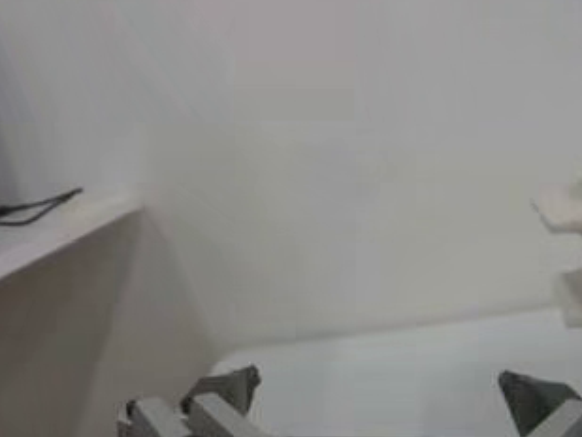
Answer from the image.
Operator: How far back from the lens is pixel x=59, y=289?
Robot: ~80.4 cm.
Operator: please estimate depth for pixel x=225, y=230
Robot: ~74.2 cm.
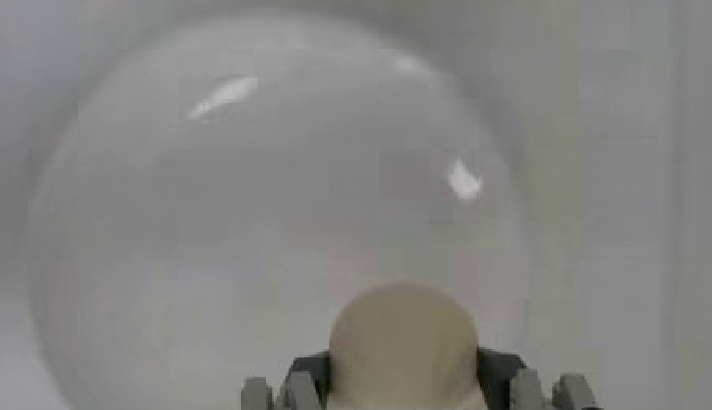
Operator: How far back from the lens is the plate at x=160, y=262?
Robot: ~31.9 cm.
Operator: please estimate depth for pixel x=273, y=348
Robot: ~33.8 cm.
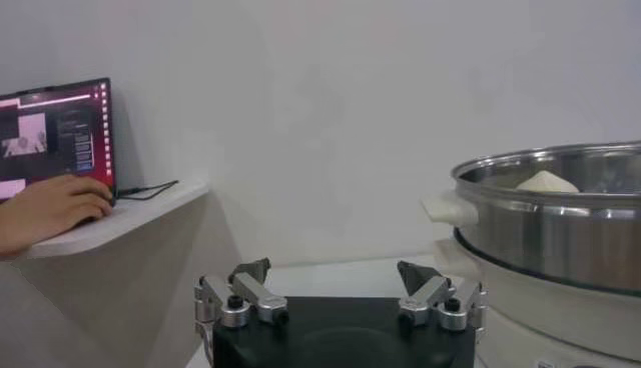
Operator: How far back from the lens is pixel x=37, y=232?
Robot: ~41.5 cm.
Operator: please estimate depth for the steamer at x=561, y=235
Robot: ~24.7 cm.
